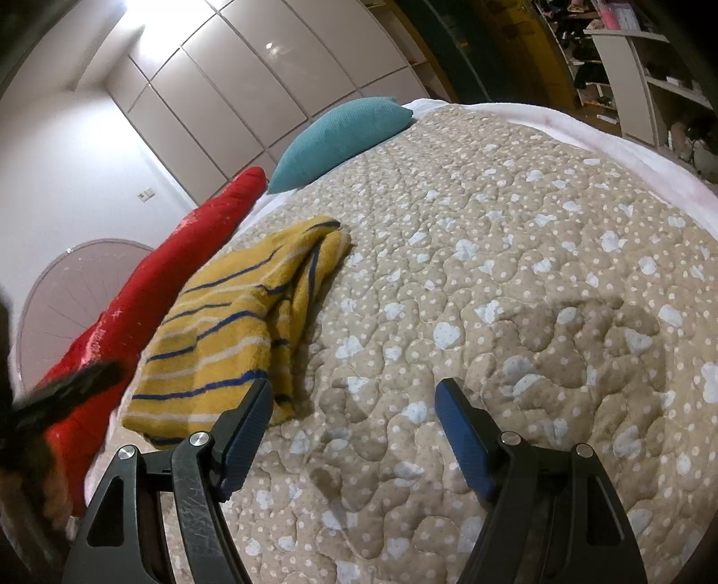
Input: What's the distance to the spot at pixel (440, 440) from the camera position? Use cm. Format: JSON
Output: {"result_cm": 9.7}
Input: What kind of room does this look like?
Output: It looks like a bedroom, with a large bed in front of the camera.
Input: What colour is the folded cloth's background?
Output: The folded cloth is mustard yellow.
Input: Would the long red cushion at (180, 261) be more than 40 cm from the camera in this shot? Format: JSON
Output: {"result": true}
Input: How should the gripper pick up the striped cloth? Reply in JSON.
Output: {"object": "striped cloth", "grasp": "pinch a raised fold from above", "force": "gentle but firm", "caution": "avoid catching the bedspread underneath"}
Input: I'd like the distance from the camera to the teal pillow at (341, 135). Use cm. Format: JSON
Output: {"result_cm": 58.2}
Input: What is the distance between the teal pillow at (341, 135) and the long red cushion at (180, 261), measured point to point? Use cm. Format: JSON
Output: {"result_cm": 57.8}
